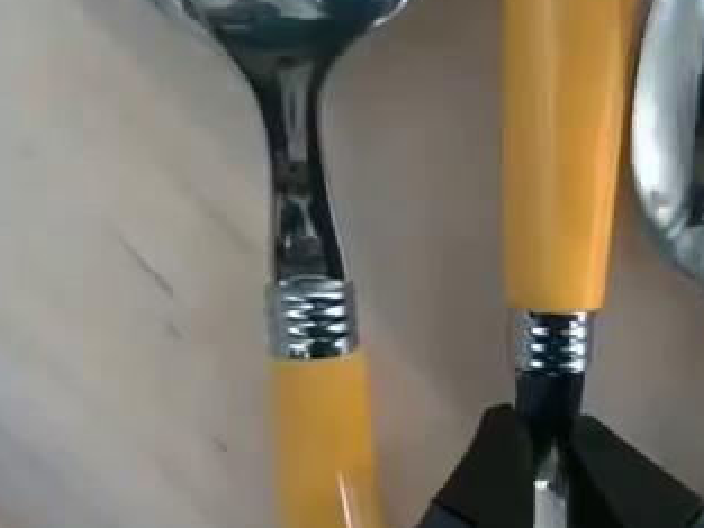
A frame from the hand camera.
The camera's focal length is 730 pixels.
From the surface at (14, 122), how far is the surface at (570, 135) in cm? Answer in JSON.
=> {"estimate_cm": 7.4}
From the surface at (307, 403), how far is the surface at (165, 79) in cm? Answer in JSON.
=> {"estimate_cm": 4.7}
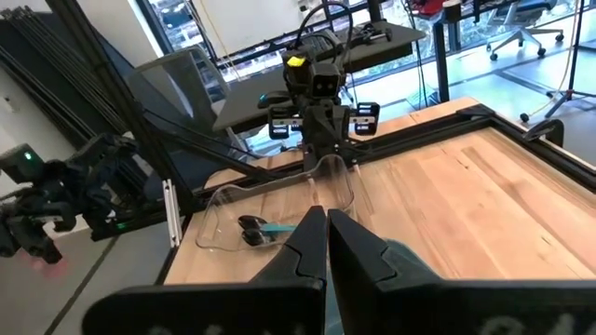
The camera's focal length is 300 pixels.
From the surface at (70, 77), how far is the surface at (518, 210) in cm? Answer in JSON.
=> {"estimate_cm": 300.4}
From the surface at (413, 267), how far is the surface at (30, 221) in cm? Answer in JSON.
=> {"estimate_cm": 73.6}
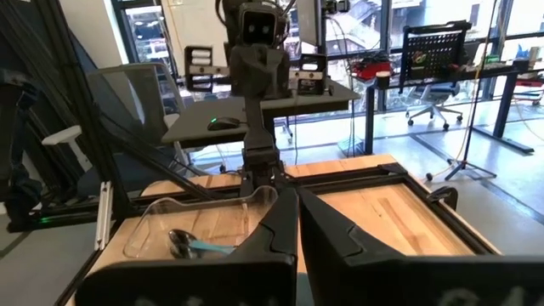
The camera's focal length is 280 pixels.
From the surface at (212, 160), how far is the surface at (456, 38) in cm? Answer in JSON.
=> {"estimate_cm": 228.1}
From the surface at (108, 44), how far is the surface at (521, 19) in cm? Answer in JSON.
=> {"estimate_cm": 483.0}
